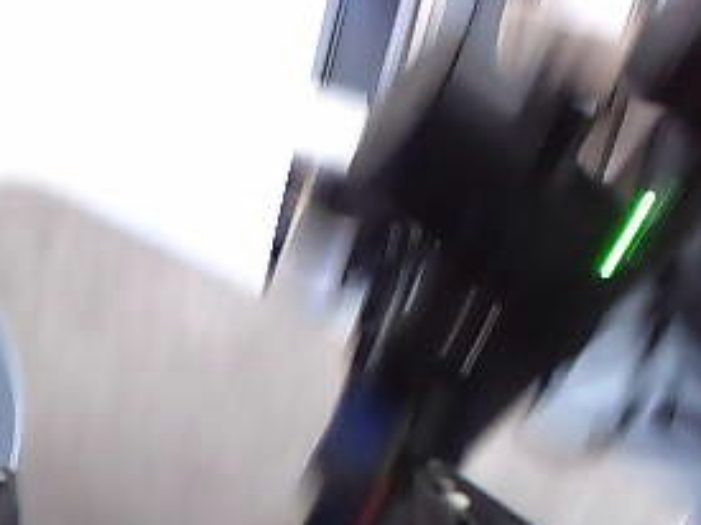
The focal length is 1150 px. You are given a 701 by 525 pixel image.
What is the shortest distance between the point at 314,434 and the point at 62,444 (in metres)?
0.21

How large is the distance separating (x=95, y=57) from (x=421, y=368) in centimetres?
98.6

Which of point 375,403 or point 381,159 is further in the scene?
point 375,403

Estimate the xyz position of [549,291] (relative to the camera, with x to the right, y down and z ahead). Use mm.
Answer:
(65, 10, 394)

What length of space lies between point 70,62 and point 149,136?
212 millimetres

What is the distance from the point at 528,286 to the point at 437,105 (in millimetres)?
68

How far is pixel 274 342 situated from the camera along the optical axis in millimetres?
1064

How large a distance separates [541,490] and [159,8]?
0.74m

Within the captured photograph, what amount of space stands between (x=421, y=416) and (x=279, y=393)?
57.7cm

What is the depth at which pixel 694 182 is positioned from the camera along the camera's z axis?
1.251 feet

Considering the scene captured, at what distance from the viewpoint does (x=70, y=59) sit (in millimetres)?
1272

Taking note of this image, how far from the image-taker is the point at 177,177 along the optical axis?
156.5 cm

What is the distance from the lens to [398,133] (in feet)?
1.28

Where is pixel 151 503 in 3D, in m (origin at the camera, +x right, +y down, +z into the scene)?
(-0.140, 0.170, 0.804)

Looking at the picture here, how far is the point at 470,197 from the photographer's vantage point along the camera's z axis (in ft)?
1.28

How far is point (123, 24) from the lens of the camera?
4.346ft

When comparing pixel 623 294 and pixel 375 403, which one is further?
pixel 375 403

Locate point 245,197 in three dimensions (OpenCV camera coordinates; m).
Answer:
(-0.158, -0.099, 1.747)

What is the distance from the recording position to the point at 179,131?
59.89 inches

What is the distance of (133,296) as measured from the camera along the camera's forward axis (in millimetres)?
1075
